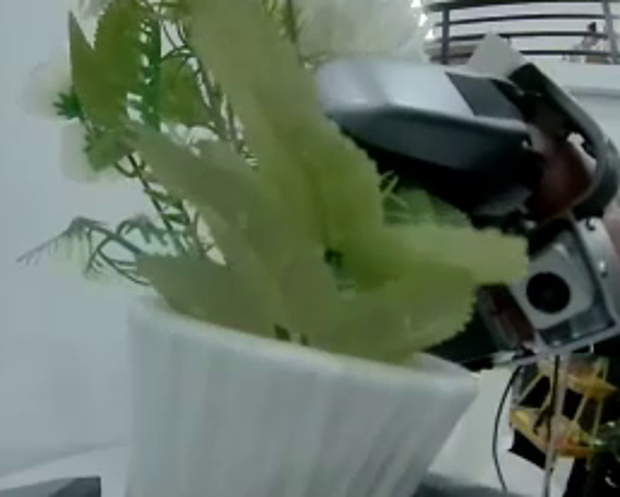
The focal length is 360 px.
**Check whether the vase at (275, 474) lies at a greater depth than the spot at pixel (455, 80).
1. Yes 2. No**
2

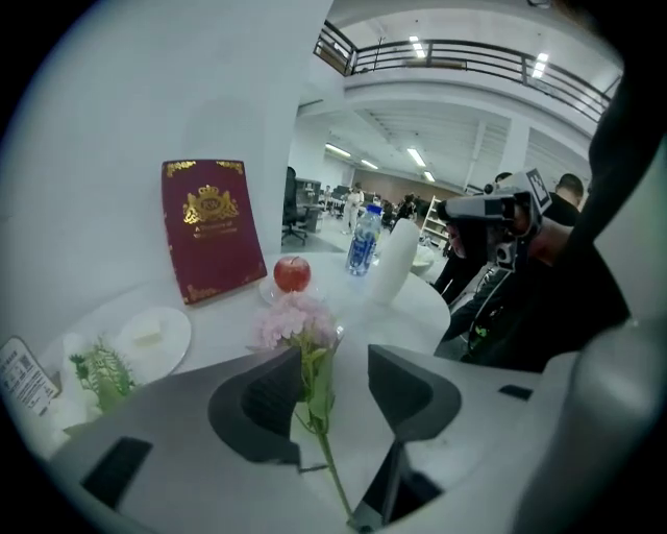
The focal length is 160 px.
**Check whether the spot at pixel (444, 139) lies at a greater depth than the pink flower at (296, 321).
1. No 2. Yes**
2

